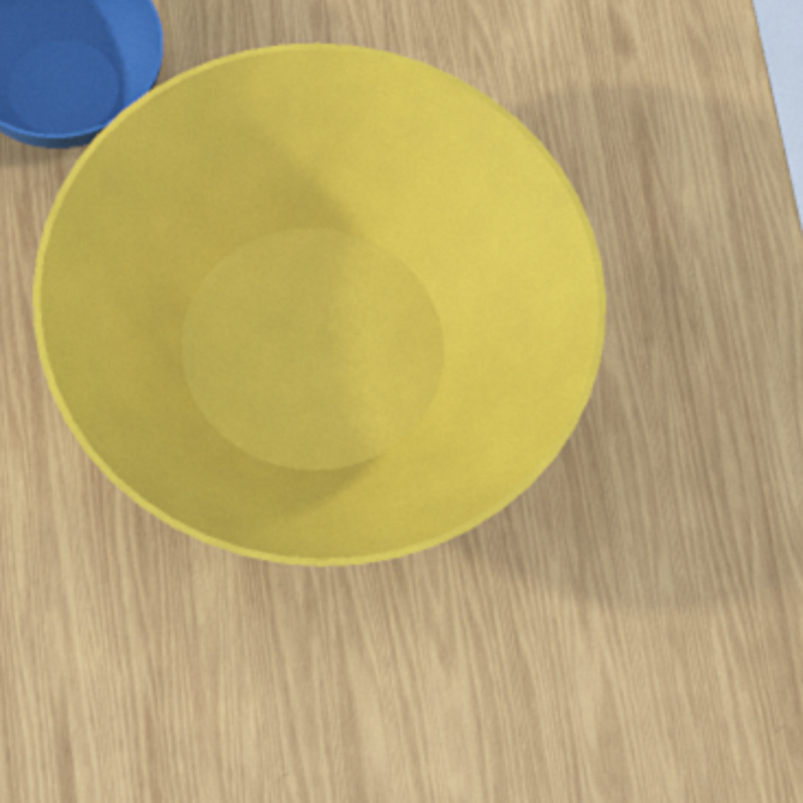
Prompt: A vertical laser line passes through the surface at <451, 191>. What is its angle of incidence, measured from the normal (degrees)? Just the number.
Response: 44

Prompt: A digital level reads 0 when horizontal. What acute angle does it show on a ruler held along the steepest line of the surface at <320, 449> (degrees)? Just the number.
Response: 0

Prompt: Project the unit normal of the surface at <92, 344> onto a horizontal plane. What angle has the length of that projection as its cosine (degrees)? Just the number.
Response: 45

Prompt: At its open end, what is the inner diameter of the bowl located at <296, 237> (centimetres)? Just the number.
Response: 25.3

